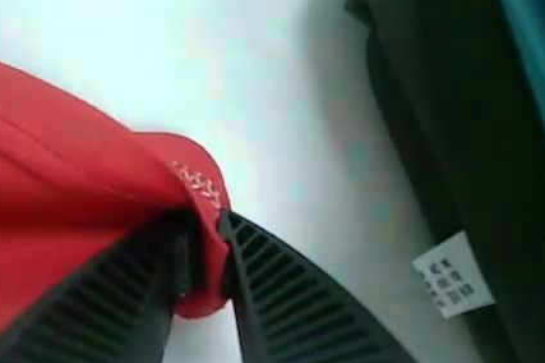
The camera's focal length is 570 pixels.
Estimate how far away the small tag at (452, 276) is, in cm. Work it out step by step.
Actual size ≈ 1.4 cm
Endpoints: (437, 246), (470, 311)
Size in the image = sqrt((470 - 437)^2 + (311 - 246)^2) = 73 px
Distance = focal length * actual size / size in the image = 570 * 1.4 / 73 = 10.9 cm
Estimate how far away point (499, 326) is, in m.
0.117
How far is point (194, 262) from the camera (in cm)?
12.6
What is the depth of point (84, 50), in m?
0.141
